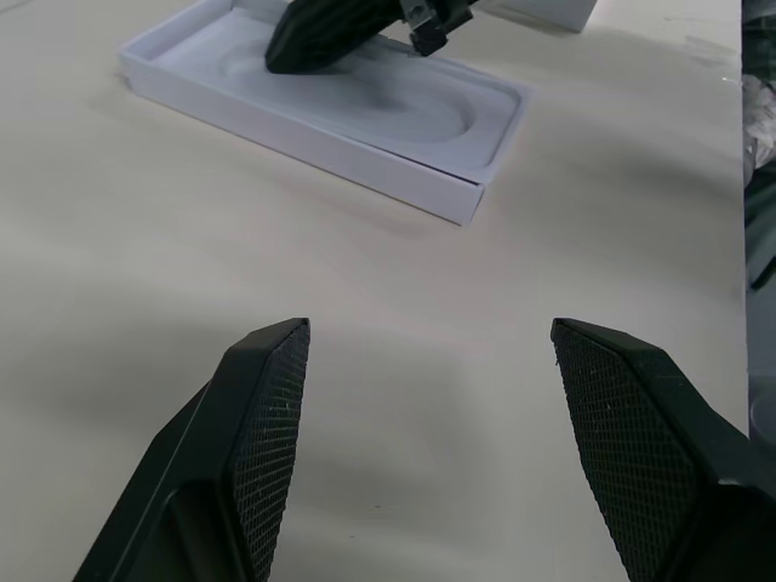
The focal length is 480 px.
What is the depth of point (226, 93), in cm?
20.2
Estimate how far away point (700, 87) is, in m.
0.311
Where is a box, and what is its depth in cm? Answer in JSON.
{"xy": [365, 115], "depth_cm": 22.7}
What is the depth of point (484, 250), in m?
0.190
